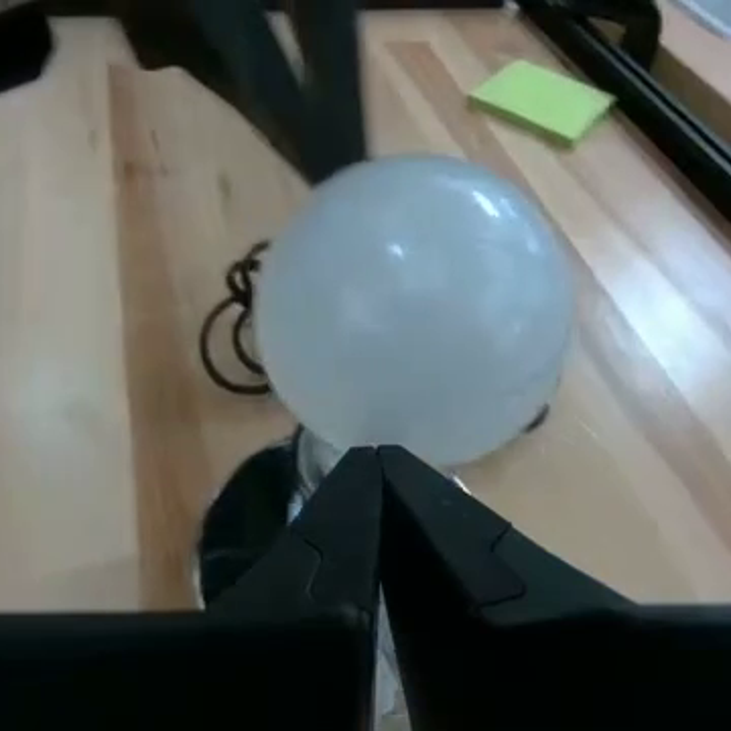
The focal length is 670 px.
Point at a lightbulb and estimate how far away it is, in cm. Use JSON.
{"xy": [417, 285], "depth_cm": 12.6}
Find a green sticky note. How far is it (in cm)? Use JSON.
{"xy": [528, 94], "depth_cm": 43.4}
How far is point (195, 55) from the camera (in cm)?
17.0
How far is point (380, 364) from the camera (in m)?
0.130
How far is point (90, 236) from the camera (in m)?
0.319
